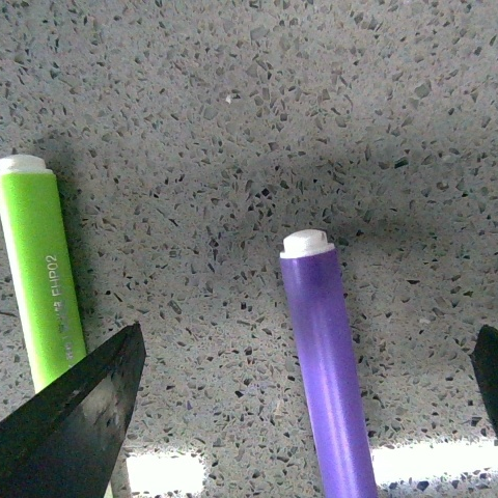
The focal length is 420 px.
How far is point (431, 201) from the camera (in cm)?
11.6
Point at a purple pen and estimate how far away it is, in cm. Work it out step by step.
Pixel: (325, 354)
Opposite edges: (301, 370), (355, 361)
Size in the image = √((355 - 301)² + (370 - 361)²) = 55 px
Actual size ≈ 1.5 cm
Depth = focal length · actual size / size in the image = 420 · 1.5 / 55 = 11.5 cm
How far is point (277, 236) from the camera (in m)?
0.121
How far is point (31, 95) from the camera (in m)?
0.124
